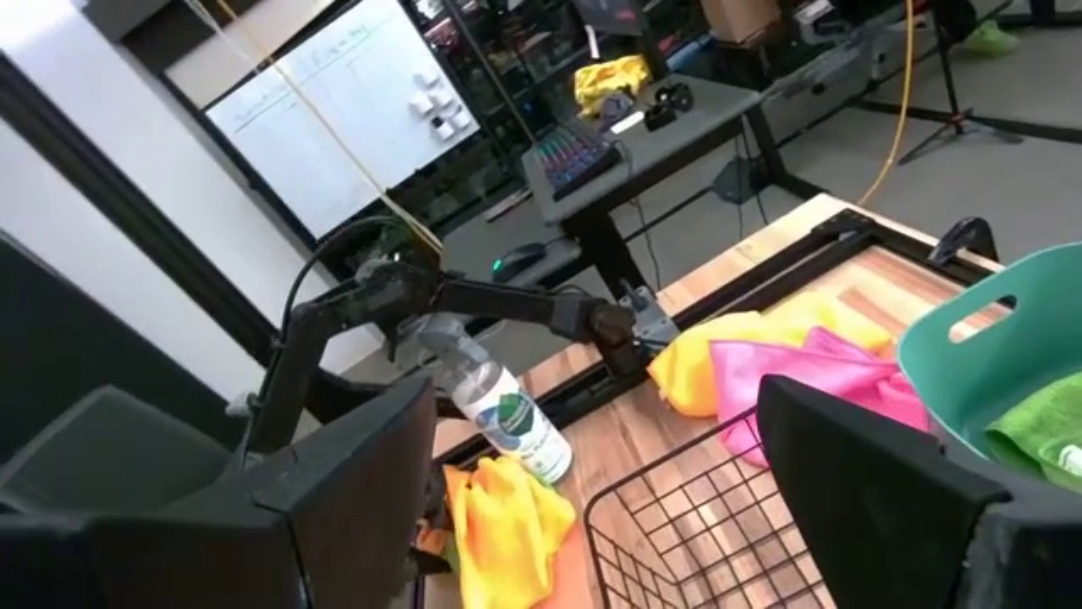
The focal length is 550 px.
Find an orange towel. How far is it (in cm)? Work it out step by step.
Pixel: (513, 516)
Opposite edges: (455, 540), (571, 524)
Size in the image = √((571 − 455)² + (540 − 524)²) = 117 px
Actual size ≈ 13.2 cm
Distance from the camera = focal length × actual size / size in the image = 550 × 13.2 / 117 = 62.1 cm
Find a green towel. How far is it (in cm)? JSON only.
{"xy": [1035, 437], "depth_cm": 39.7}
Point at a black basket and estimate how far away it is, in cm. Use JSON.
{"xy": [697, 543], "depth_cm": 54.0}
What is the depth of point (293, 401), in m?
0.54
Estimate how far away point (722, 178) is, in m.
3.11
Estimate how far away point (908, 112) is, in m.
2.66
